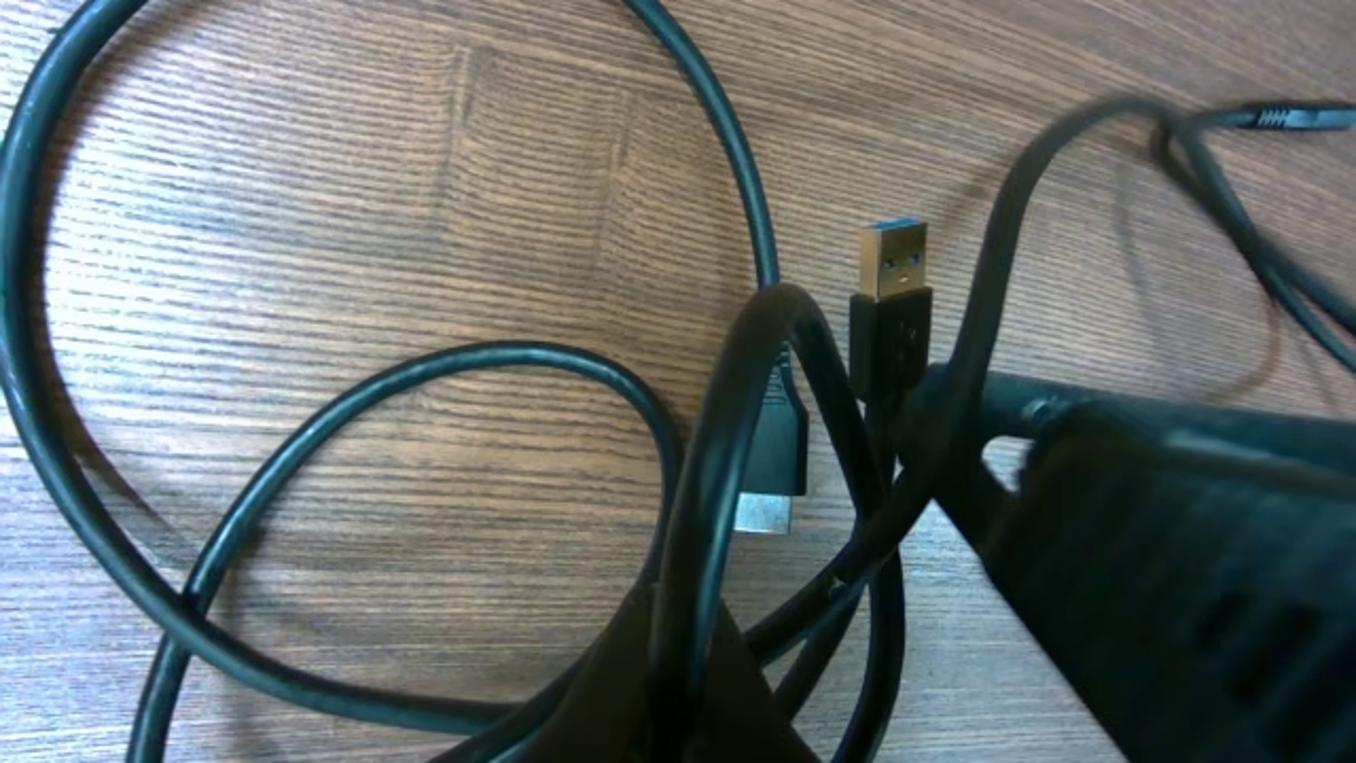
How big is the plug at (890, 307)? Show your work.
Actual size ≈ 3.1 cm
Endpoints: (890, 221), (890, 397)
Size in pixels = 397 - 221 = 176 px
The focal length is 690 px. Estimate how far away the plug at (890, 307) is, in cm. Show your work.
Depth = focal length · actual size / size in pixels = 690 · 3.1 / 176 = 12.2 cm
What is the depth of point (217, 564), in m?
0.14
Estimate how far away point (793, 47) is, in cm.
17.6
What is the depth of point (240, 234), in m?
0.14
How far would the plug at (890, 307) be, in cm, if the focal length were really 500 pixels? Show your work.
Depth = focal length · actual size / size in pixels = 500 · 3.1 / 176 = 8.8 cm
